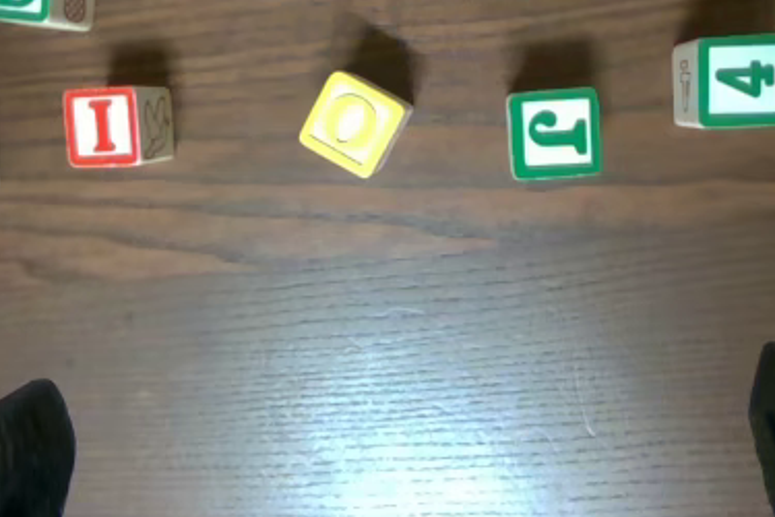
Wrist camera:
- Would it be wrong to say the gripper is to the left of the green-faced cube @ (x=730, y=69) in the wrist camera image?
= no
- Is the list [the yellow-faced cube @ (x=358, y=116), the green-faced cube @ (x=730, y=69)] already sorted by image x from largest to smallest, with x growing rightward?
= no
